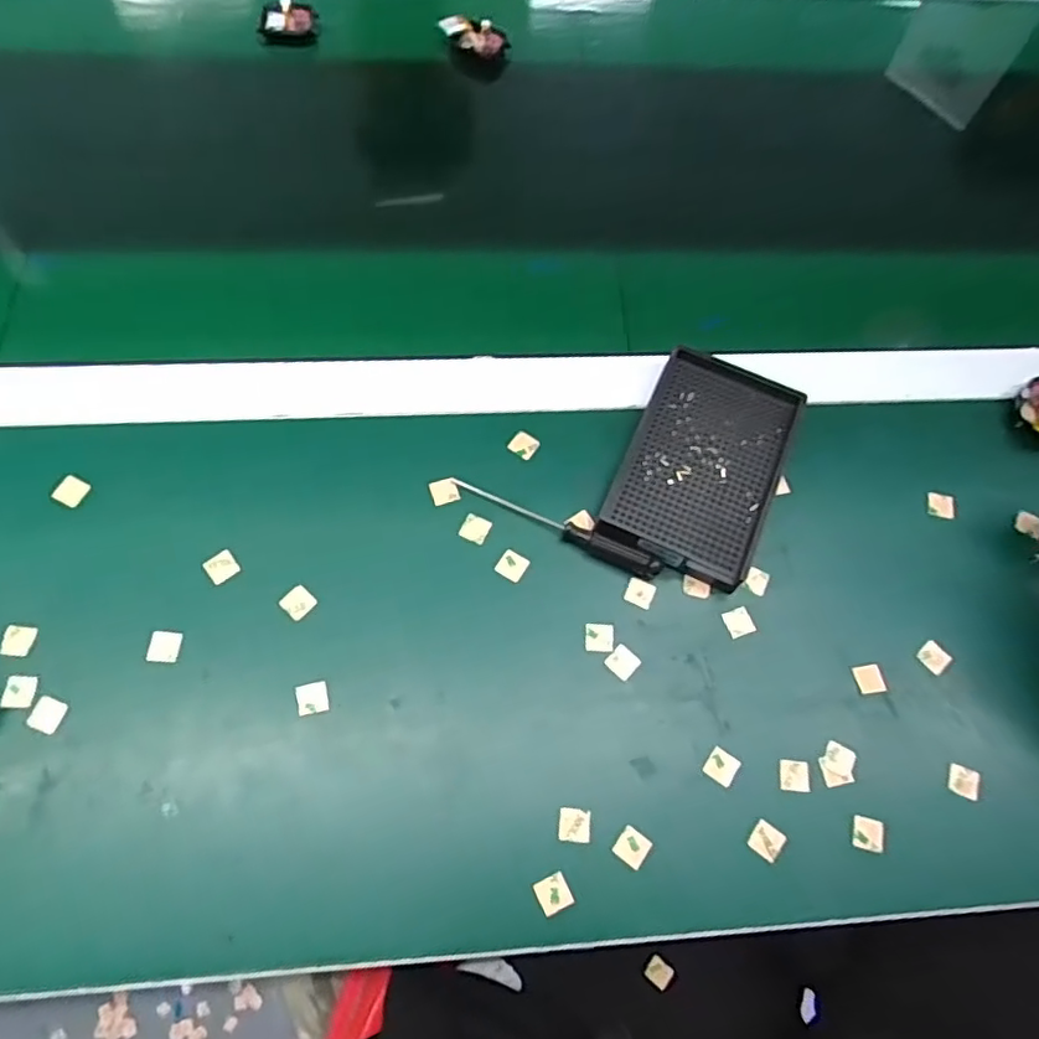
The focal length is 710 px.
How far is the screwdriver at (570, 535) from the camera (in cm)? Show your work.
Edge pixels: (451, 477), (659, 573)
True size across the line of sight ~ 13.5 cm
Apparent size = sqrt((659 - 451)**2 + (573 - 477)**2) = 229 px
Distance from the camera = focal length * true size / apparent size = 710 * 13.5 / 229 = 41.9 cm
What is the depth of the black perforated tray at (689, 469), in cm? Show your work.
Edge pixels: (743, 370), (665, 564)
True size across the line of sight ~ 12.9 cm
Apparent size = sqrt((743 - 665)**2 + (564 - 370)**2) = 209 px
Distance from the camera = focal length * true size / apparent size = 710 * 12.9 / 209 = 43.8 cm
